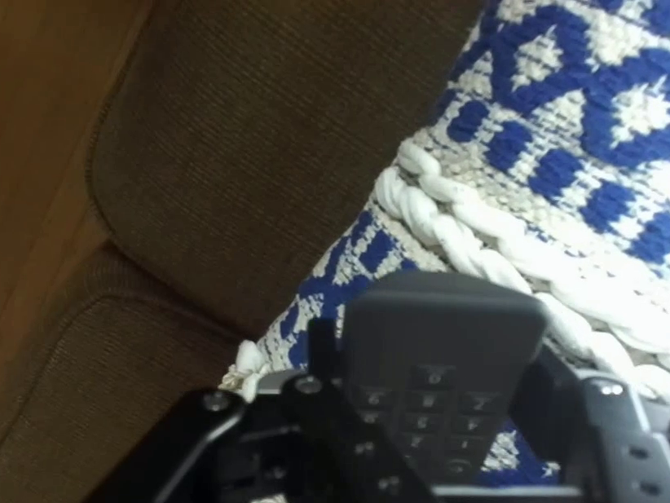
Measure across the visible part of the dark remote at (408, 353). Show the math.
Physical span: about 4.6 cm
Edge pixels: (343, 320), (509, 405)
Span in pixels = sqrt((509 - 343)^2 + (405 - 320)^2) = 186 px
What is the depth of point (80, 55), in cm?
85.5
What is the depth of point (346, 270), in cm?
28.6
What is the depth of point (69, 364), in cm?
42.6
